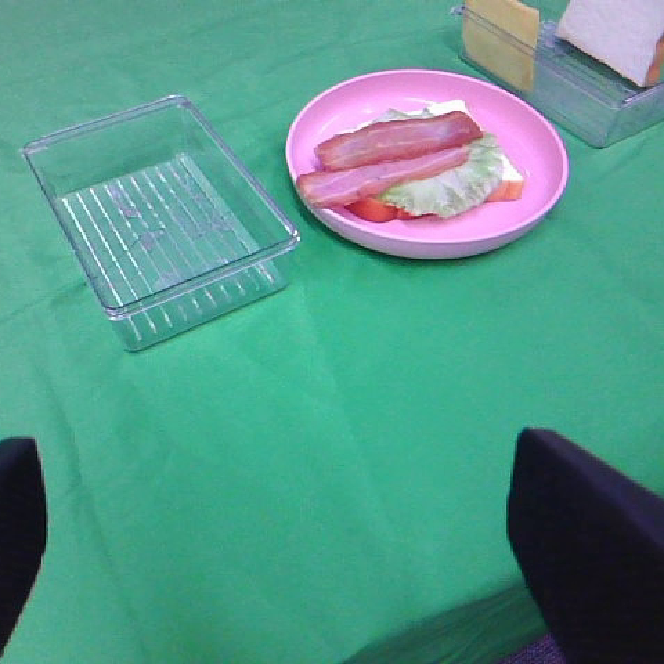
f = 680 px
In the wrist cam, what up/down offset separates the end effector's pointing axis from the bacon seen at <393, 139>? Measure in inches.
up 0.1
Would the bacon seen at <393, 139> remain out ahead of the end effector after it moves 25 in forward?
no
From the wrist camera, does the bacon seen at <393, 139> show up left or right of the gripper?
right
